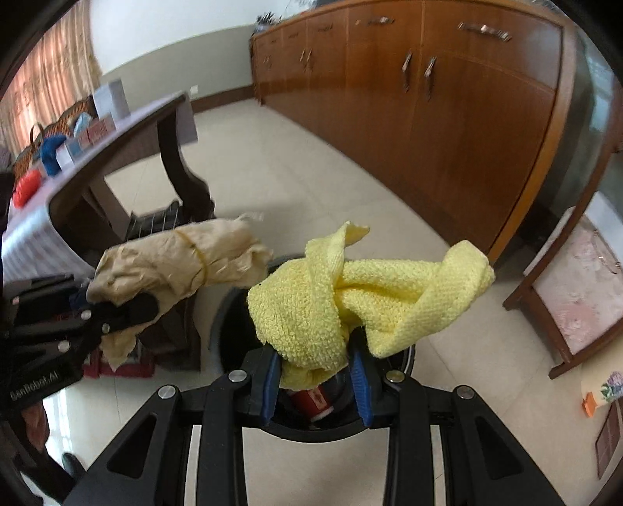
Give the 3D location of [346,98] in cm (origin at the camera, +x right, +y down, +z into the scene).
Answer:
(13.5, -70.1, 80.2)

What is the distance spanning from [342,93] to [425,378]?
3.430 ft

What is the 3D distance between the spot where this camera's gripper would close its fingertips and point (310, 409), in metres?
0.32

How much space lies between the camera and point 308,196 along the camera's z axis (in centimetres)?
84.4

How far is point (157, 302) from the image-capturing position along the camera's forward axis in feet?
0.38

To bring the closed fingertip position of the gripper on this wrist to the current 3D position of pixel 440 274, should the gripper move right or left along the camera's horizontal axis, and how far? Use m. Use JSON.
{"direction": "right", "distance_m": 0.040}

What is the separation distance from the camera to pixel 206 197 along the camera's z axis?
2.142 ft

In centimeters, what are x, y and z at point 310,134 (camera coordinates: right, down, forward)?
(-2.4, -78.9, 126.1)

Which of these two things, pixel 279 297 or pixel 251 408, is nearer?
pixel 251 408

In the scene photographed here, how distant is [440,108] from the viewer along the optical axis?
46.2cm

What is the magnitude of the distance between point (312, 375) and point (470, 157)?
623 mm

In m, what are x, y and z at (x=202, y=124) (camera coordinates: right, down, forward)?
(-1.006, -1.294, 1.696)

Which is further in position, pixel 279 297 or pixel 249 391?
pixel 279 297

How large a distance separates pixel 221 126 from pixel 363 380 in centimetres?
201.3

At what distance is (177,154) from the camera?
523 millimetres

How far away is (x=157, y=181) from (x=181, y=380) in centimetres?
107.8

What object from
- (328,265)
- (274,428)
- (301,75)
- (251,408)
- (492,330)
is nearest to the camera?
(251,408)

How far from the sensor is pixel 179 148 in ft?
1.72

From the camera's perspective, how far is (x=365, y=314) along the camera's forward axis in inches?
3.33

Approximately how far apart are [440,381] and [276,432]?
1.312 feet

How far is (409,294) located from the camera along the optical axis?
81mm

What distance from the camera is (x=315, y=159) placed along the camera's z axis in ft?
3.40

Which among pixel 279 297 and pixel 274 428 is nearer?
pixel 279 297

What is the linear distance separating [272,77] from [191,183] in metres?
1.47

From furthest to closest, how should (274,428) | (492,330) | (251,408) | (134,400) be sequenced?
(492,330) → (134,400) → (274,428) → (251,408)

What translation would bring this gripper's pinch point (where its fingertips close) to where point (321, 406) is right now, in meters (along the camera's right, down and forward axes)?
(0.012, 0.210, 0.245)

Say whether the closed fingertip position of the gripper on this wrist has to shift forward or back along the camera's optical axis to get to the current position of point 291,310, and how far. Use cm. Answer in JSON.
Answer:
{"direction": "back", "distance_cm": 3.2}
